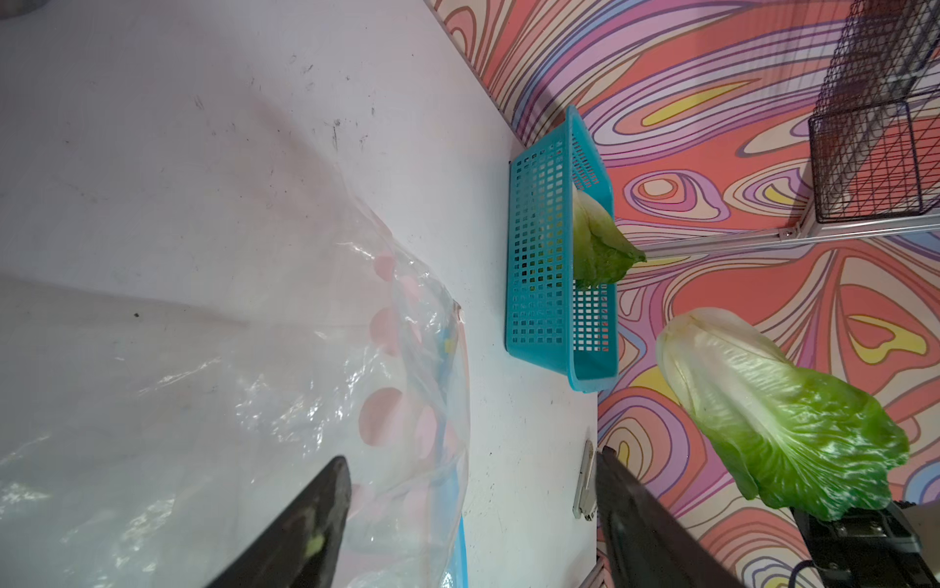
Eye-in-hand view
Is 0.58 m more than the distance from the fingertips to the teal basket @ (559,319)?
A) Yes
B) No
A
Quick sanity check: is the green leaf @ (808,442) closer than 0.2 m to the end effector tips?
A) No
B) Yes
A
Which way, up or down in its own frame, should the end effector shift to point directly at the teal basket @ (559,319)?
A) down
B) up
A
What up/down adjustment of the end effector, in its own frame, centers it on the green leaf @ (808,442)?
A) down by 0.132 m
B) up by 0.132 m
A
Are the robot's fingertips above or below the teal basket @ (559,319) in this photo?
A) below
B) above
A
